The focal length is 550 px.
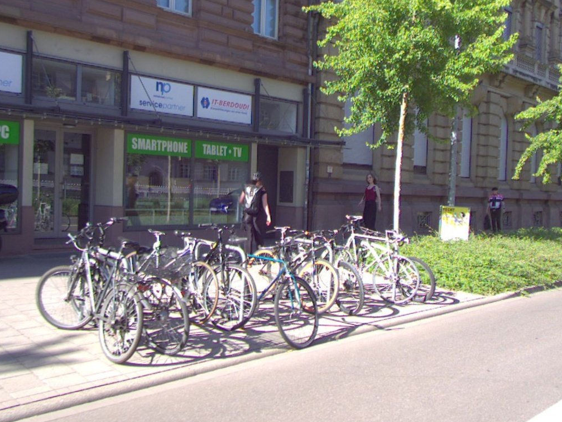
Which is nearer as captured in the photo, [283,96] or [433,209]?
[283,96]

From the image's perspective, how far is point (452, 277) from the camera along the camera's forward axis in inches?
386

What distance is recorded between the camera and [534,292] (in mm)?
9746

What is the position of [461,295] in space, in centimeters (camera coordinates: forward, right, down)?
(873, 269, 122)

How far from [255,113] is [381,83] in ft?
11.7

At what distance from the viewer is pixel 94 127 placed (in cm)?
1177

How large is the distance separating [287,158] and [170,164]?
3631 millimetres

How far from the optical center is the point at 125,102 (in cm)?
1133

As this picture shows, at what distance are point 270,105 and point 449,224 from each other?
600 cm

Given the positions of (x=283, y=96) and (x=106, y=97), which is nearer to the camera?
(x=106, y=97)

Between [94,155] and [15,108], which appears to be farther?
[94,155]

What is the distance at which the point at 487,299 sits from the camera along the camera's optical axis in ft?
28.5

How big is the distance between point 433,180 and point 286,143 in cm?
781

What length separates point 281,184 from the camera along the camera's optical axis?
15.9m

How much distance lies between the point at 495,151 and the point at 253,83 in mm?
13359

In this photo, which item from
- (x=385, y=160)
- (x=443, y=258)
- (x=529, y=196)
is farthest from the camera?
(x=529, y=196)

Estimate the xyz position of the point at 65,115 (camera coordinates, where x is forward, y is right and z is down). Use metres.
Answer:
(10.40, -4.22, -1.80)

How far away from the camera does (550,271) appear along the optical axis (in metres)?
10.8

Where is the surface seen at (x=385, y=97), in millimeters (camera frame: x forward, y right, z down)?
(11467, 2091, -2220)

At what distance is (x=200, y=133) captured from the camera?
12.9 metres

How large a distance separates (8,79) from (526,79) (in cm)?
2219

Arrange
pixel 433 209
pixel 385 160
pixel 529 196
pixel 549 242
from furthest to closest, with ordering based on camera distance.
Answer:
1. pixel 529 196
2. pixel 433 209
3. pixel 385 160
4. pixel 549 242

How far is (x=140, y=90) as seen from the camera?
11.6m
